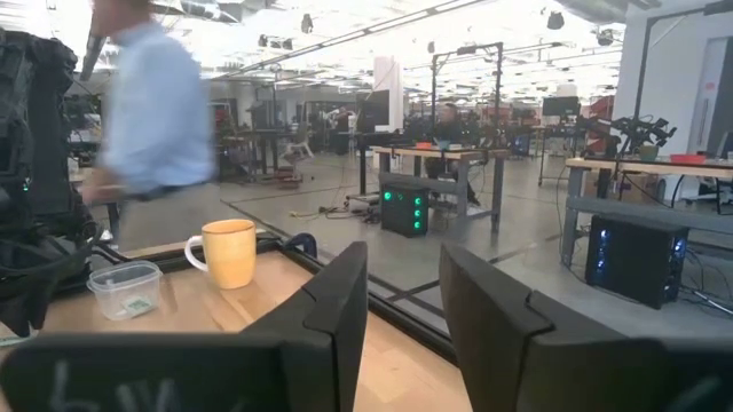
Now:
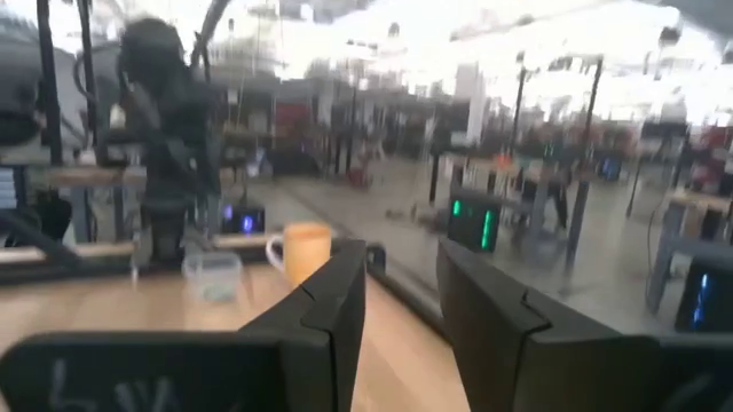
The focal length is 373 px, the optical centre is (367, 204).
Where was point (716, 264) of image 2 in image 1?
[611, 217]
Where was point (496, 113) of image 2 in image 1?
[415, 102]
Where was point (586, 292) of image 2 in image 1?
[512, 258]
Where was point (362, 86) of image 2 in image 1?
[281, 84]
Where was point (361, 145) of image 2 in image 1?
[286, 145]
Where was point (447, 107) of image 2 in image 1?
[367, 99]
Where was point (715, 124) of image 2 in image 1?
[599, 96]
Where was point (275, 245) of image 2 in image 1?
[195, 247]
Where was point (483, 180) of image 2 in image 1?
[410, 166]
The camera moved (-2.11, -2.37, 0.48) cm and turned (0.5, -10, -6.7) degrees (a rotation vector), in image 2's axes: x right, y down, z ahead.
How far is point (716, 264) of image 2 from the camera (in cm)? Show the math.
Same point in image 1: (611, 217)
Lens distortion: small
With the camera's turn undone = (611, 217) rotated by (-0.5, 10, 6.7) degrees = (713, 259)
Disparity in y = 259 - 264 = -5 px, too small to triangulate
Depth by eye ≈ 227.7 cm
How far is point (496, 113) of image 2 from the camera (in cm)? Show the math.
Same point in image 1: (415, 102)
Lens distortion: small
With the camera's turn undone = (415, 102) rotated by (-0.5, 10, 6.7) degrees = (495, 112)
Disparity in x = 495 - 496 = -1 px, too small to triangulate
Depth by eye ≈ 430.1 cm
